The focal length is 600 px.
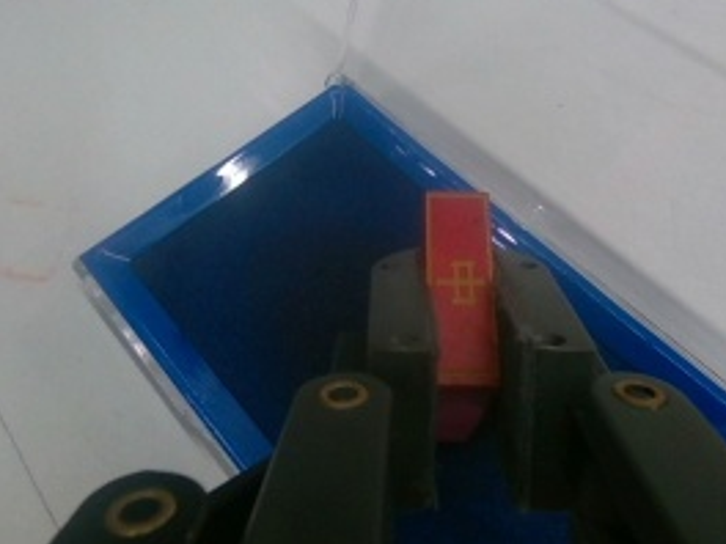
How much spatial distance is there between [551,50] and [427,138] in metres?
0.05

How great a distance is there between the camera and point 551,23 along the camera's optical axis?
0.639ft

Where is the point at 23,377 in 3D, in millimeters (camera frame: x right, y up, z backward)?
(-82, -26, -151)

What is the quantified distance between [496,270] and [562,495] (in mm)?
36

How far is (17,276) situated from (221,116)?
7.2 centimetres

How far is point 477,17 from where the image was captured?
0.20 metres

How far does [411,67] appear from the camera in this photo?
7.47 inches

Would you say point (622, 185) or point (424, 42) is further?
point (424, 42)

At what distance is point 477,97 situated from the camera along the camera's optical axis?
182 mm

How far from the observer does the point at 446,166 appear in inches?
5.84

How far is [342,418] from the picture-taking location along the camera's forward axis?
0.220 feet

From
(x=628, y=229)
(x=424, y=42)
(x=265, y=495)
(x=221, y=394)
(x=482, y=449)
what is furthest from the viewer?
(x=424, y=42)

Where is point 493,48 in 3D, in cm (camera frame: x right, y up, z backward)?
(4.3, 7.3, -19.1)

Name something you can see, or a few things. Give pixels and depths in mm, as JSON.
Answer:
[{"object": "thin red block", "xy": [463, 298], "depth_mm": 93}]

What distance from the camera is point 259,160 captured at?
0.16 m

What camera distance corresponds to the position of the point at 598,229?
6.18 inches

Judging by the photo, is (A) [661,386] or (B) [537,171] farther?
(B) [537,171]
